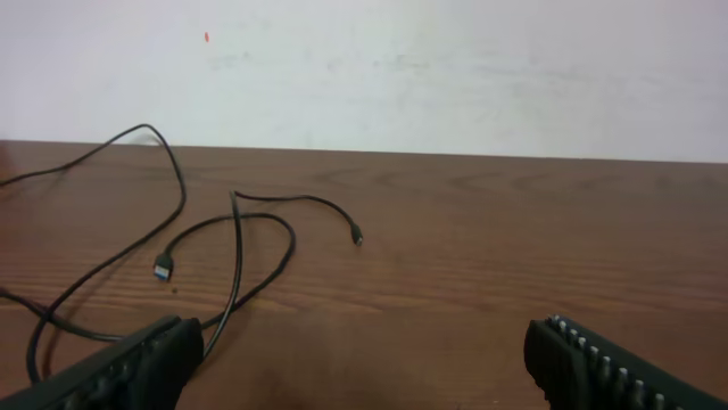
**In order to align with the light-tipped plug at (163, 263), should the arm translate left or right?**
Confirmed: left.

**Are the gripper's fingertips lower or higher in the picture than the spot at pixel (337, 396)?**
In the picture, the gripper's fingertips appear higher than the spot at pixel (337, 396).

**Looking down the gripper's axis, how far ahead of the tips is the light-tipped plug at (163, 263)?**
Approx. 0.215 meters.

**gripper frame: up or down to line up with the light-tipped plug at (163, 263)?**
You'd move down.

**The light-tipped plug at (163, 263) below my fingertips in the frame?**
No.

